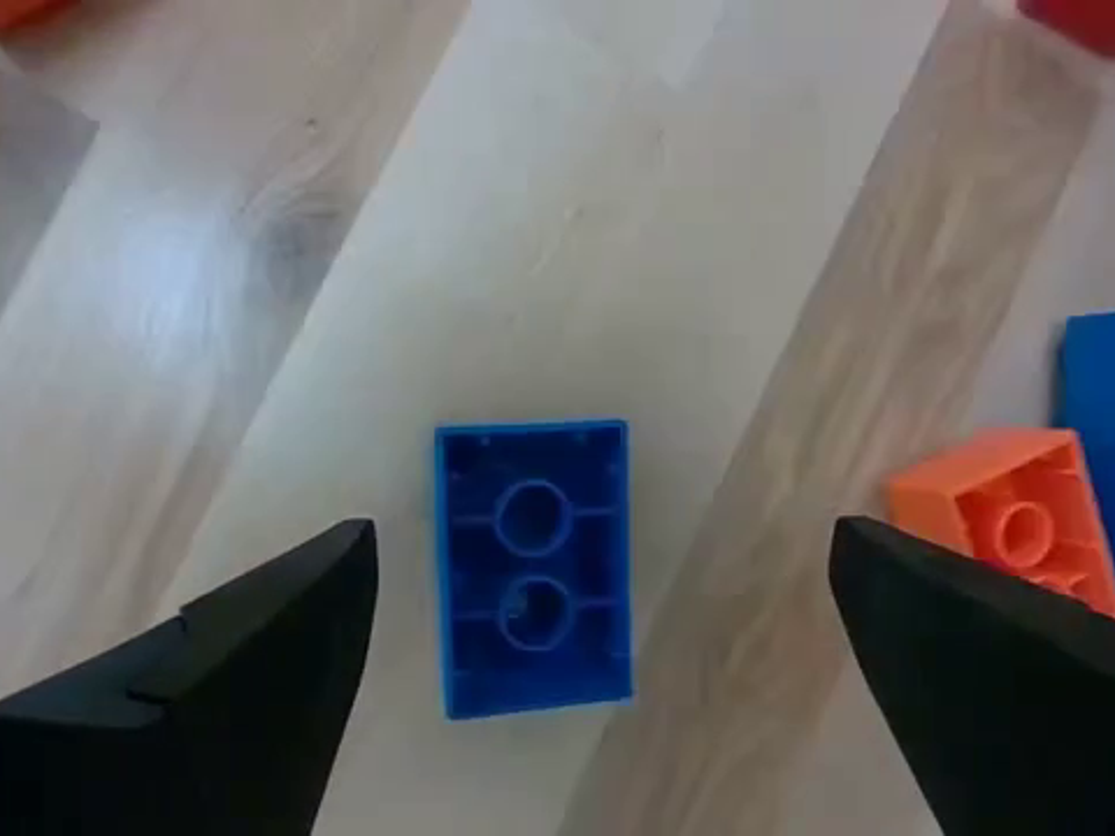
Which would a vertical shutter slit moving right-to-left across the frame expose first, the blue brick located at column 533, row 565 or the orange brick located at column 1004, row 523?
=> the orange brick
If this photo were rotated 90 degrees clockwise, would the orange brick located at column 1004, row 523 be below or above the blue brick located at column 533, row 565?
=> below
